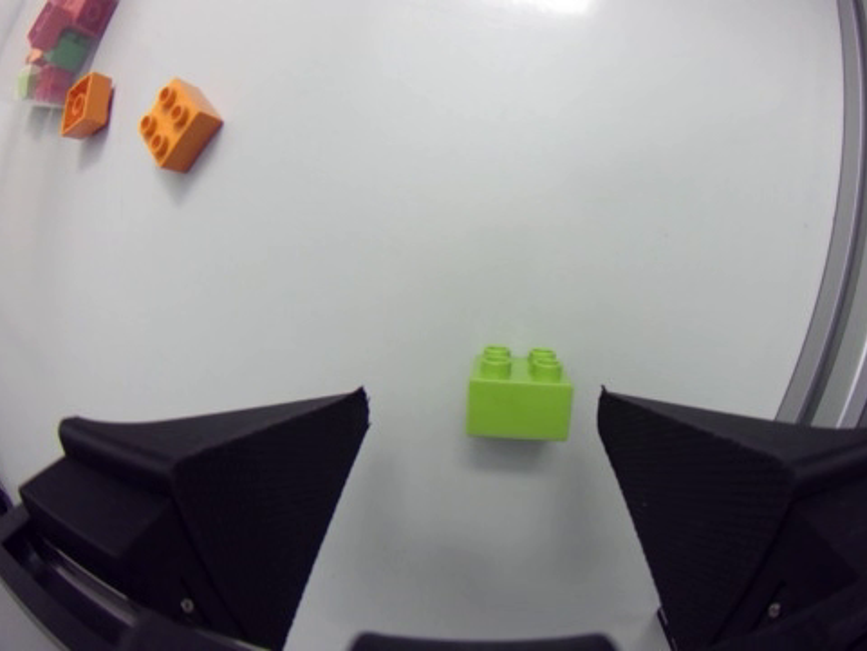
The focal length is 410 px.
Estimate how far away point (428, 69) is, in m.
0.14
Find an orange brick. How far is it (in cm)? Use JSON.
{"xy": [179, 125], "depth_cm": 12.9}
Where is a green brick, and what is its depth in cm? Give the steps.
Pixel: (521, 391)
Opposite edges: (468, 389), (571, 396)
Apparent size = sqrt((571 - 468)**2 + (396 - 389)**2) = 103 px
Actual size ~ 3.1 cm
Distance from the camera = focal length * actual size / apparent size = 410 * 3.1 / 103 = 12.3 cm
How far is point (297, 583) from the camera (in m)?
0.07
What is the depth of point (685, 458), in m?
0.07
